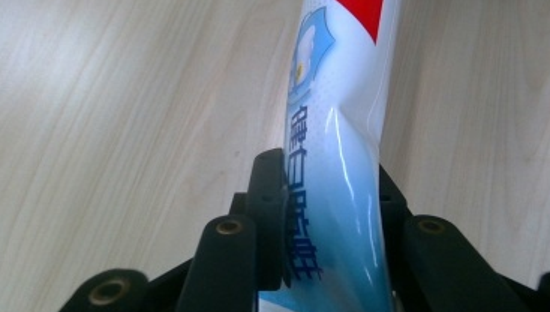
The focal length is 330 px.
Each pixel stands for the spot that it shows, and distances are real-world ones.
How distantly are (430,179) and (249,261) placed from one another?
15.6 centimetres

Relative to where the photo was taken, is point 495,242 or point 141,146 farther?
point 141,146

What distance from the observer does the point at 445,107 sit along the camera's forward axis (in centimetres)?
19.3

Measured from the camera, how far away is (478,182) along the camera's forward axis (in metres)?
0.180

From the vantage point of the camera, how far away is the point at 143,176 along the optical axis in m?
0.216

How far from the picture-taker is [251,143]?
0.685 feet

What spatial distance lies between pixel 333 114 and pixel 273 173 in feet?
0.075

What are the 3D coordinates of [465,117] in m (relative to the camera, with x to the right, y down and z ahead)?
(0.113, -0.023, 0.190)

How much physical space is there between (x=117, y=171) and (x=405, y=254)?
203 millimetres

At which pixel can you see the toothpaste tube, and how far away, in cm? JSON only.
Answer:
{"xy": [334, 147], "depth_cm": 8.0}

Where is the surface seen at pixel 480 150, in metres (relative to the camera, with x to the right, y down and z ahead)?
(0.118, -0.003, 0.184)

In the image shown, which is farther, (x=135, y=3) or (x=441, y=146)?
(x=135, y=3)

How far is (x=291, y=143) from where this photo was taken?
87 mm

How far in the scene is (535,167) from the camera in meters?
0.177

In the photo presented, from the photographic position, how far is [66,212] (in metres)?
0.219

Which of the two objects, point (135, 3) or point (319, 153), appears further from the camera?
point (135, 3)

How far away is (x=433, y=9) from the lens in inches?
8.33
